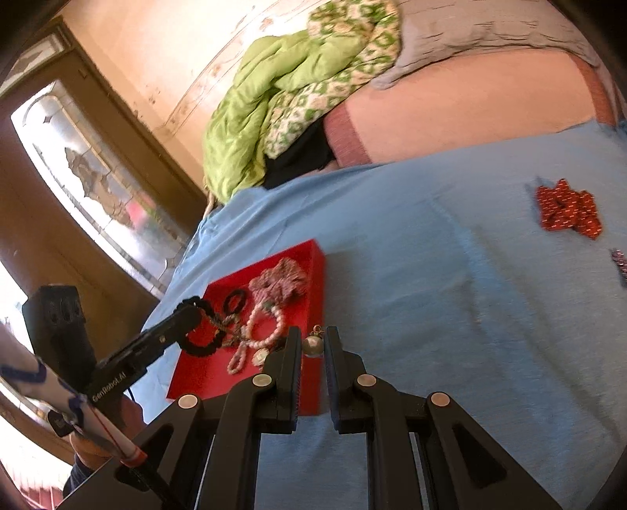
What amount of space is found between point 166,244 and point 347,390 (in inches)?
47.55

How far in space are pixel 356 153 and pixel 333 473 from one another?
0.591m

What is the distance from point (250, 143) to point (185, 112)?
0.632m

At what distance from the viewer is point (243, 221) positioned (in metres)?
0.598

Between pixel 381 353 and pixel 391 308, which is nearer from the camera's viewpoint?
pixel 381 353

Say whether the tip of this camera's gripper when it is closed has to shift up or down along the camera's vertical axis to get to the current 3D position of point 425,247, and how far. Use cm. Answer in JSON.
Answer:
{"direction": "up", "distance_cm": 6.3}

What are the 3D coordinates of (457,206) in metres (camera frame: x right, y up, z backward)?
(0.201, 0.086, -0.273)

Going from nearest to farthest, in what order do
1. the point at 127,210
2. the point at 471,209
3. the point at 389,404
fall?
the point at 389,404
the point at 471,209
the point at 127,210

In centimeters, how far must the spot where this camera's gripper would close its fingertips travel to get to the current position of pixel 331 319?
15.1

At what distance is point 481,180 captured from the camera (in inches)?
10.85

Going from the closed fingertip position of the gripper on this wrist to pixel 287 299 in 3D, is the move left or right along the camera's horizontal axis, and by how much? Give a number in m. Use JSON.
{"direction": "left", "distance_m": 0.031}

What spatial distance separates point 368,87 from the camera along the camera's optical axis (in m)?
0.419

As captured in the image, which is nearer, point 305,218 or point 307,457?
point 307,457

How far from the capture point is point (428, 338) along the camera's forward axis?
194mm

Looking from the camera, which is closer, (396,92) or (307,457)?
(307,457)

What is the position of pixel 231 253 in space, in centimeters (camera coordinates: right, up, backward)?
(-17.8, 3.8, -52.9)

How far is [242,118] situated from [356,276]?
59.9cm

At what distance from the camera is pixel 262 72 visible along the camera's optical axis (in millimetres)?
470

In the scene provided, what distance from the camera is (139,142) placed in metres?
0.868

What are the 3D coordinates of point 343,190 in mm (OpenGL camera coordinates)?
(72, 166, -481)

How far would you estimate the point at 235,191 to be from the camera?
0.708 m

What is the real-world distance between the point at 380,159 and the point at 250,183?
1.310 feet

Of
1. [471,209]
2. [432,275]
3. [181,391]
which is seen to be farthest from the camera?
[181,391]

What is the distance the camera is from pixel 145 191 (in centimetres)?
92.9

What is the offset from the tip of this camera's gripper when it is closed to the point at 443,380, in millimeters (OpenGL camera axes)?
(109, -54, -31)

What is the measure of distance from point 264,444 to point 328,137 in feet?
2.116

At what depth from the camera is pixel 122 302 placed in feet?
2.690
